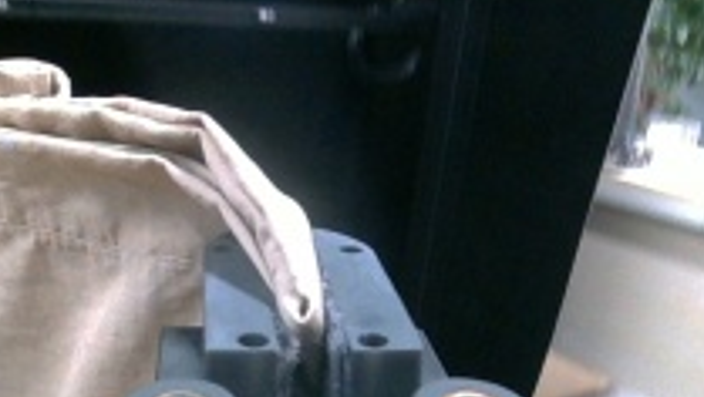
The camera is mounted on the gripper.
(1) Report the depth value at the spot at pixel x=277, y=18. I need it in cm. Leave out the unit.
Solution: 154.6
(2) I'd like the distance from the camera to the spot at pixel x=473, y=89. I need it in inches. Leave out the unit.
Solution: 70.2
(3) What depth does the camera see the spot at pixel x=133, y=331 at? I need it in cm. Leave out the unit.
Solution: 11.8
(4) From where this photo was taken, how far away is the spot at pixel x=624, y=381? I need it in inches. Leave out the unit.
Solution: 76.0
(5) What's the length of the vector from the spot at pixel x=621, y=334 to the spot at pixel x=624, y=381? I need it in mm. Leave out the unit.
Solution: 120
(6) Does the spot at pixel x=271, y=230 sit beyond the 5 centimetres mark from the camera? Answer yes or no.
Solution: Yes.
